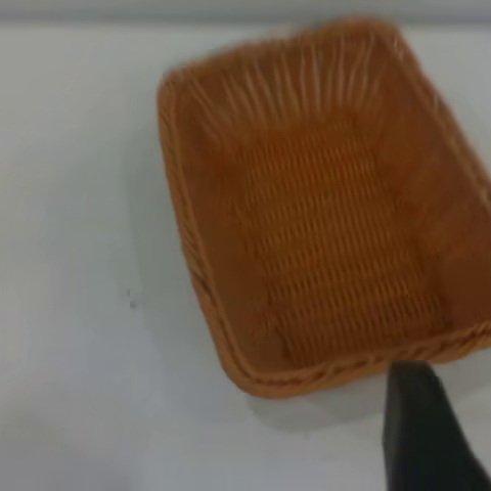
1. I need the width of the basket. I need it in inches. Format: JSON
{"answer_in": 8.0}
2. Report the depth value at the basket. I need it in inches. Format: JSON
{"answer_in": 19.0}
